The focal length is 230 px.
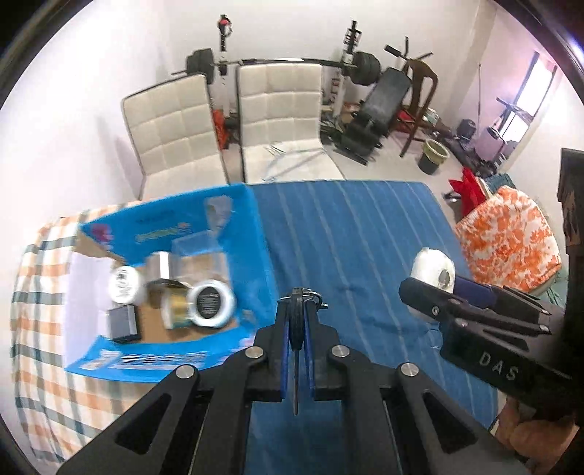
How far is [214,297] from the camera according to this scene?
0.987 feet

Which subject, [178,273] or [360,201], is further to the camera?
[360,201]

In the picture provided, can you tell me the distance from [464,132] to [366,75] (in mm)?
1897

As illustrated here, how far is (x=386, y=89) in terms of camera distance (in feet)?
4.374

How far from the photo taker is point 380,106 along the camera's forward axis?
1.389 m

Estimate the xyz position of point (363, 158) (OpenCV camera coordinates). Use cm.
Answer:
(55.0, -71.0, 160.6)

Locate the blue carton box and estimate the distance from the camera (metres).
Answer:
[252,234], 0.291 metres

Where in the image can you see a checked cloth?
(37,292)

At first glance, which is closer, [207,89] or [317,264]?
[317,264]

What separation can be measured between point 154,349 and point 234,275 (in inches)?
6.98

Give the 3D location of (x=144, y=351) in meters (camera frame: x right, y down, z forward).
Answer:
(-0.225, 0.155, 0.260)

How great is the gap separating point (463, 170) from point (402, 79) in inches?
35.05

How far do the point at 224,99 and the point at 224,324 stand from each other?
191.0 centimetres

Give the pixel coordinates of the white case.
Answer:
(434, 269)

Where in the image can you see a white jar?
(126, 285)

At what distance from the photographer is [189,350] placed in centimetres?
27.0

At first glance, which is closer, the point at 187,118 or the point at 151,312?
the point at 151,312

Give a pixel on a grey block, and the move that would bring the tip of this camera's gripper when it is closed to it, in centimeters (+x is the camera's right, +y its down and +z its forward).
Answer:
(122, 323), offset (-26.6, 8.2, 13.1)

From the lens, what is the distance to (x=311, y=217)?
424 mm

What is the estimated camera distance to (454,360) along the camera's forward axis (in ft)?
0.318

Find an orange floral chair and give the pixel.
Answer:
[511,234]

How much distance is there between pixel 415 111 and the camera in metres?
1.446

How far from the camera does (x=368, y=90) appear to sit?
1.727 m
